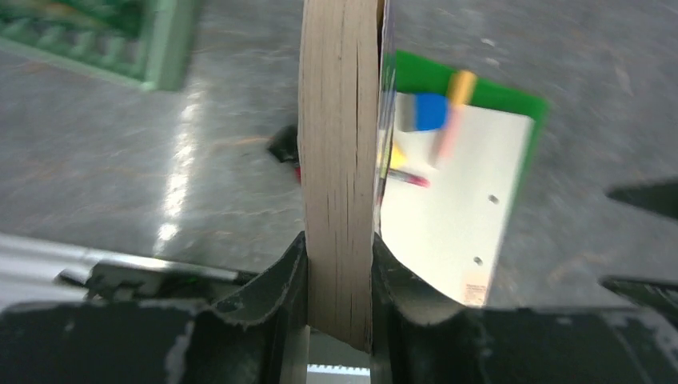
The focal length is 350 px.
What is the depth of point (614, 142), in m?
0.524
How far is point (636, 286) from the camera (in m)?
0.256
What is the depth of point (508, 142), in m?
0.439
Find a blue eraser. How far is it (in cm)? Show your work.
Position in the image: (432, 104)
Endpoints: (431, 93), (431, 130)
Apparent size = 130 - 93 = 37 px
Physical size ~ 4.1 cm
Depth = focal length * physical size / apparent size = 350 * 4.1 / 37 = 38.8 cm
